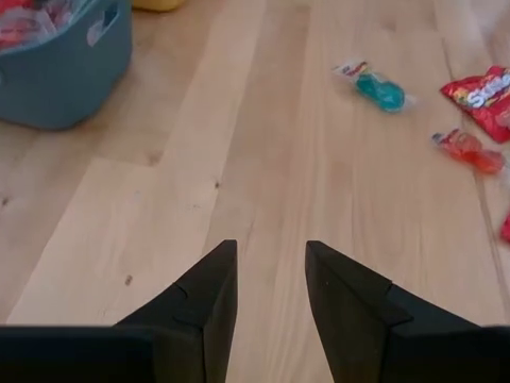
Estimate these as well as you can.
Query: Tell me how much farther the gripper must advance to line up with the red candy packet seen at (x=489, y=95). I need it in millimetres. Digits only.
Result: 214
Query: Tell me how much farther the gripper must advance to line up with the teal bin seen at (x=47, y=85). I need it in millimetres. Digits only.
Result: 126
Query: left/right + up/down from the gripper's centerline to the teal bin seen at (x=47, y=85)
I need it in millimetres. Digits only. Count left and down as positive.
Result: (135, -47)
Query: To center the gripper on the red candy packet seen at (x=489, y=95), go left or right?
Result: right
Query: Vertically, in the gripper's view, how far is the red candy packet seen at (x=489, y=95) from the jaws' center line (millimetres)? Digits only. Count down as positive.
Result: -36
